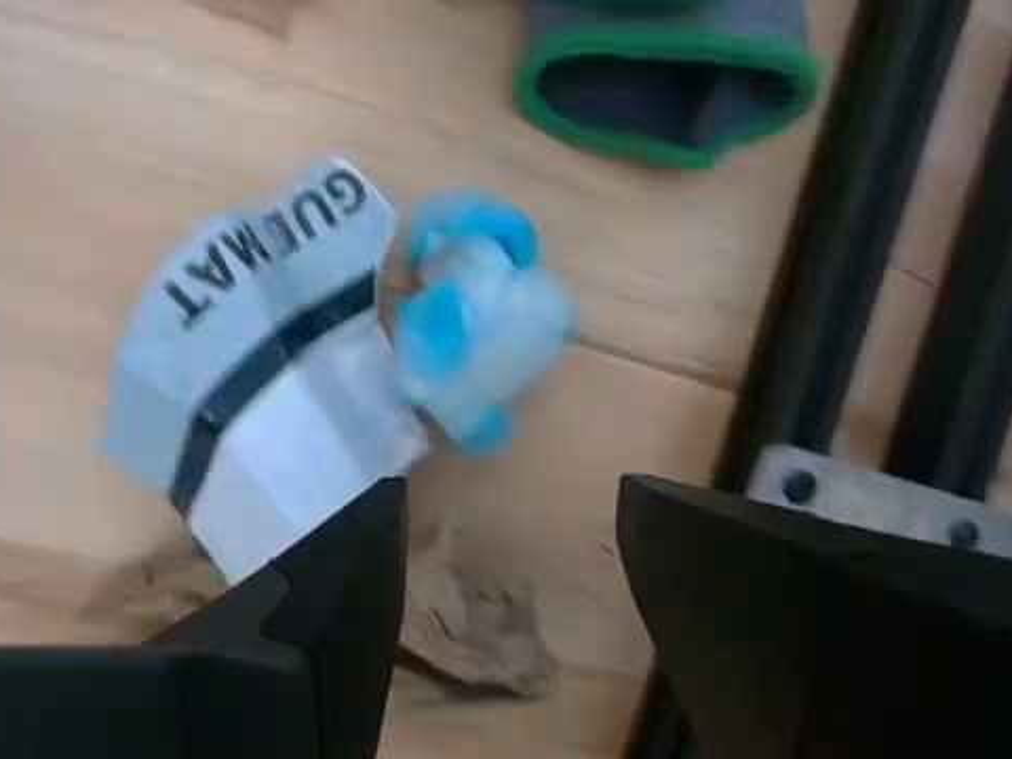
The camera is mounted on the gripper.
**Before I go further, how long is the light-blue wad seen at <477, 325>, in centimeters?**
6.1 centimeters

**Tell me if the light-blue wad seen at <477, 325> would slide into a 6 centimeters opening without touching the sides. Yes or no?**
yes

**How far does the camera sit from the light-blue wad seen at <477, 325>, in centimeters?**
16.1 centimeters

